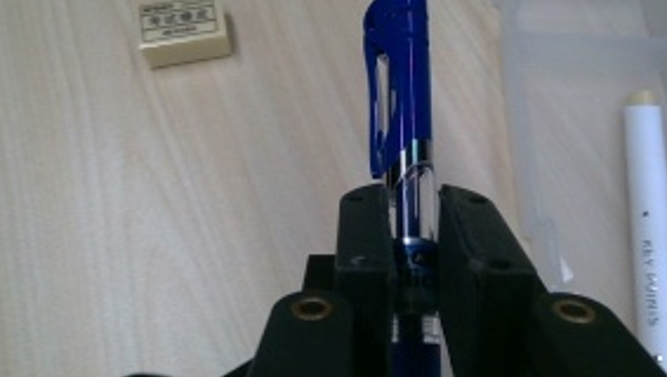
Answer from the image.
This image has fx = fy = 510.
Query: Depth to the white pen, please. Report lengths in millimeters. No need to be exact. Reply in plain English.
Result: Seen from the camera, the white pen lies at a depth of 165 mm.
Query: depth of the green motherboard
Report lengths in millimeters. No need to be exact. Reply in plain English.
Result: I can't find the green motherboard in this picture.
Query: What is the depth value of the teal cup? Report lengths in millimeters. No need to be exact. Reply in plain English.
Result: I don't see any teal cup in this image.
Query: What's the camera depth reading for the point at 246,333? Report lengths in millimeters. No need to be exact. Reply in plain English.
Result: The point at 246,333 appears at a camera distance of 161 mm.
